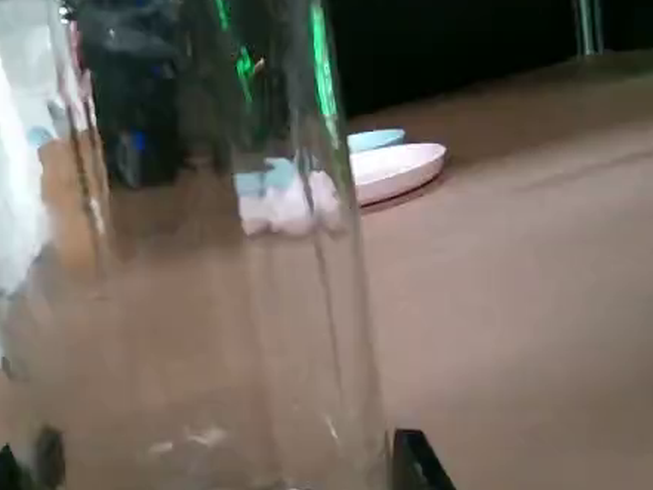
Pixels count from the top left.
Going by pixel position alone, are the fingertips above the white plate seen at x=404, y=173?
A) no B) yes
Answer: A) no
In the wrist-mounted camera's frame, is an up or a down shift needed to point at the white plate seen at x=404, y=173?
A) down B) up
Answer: B) up
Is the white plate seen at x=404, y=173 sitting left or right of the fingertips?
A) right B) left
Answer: A) right
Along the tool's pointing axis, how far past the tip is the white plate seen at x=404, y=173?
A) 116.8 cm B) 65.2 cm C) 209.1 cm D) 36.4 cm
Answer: D) 36.4 cm
